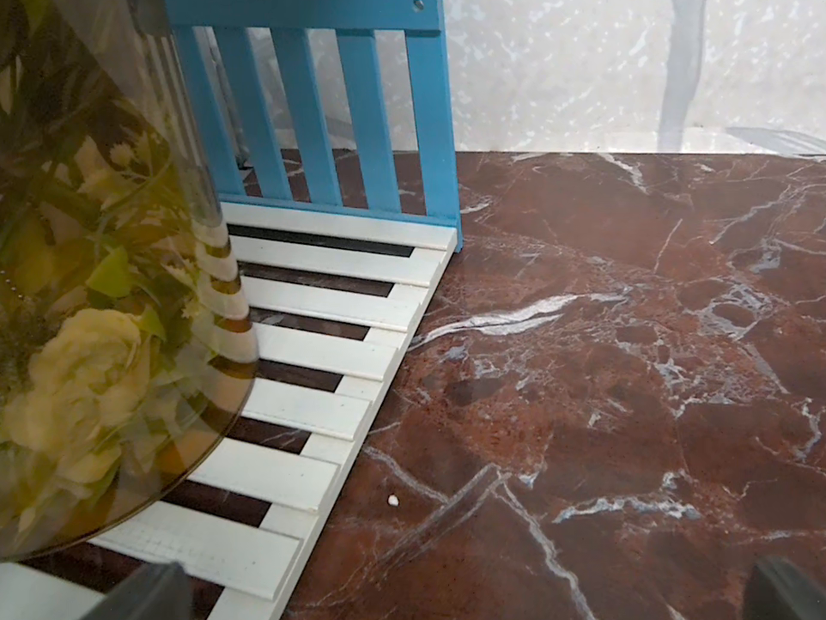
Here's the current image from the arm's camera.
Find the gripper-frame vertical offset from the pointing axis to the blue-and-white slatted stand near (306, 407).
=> down: 2.9 inches
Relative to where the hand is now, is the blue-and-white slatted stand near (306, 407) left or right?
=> left
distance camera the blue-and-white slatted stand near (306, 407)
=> 9.7 inches
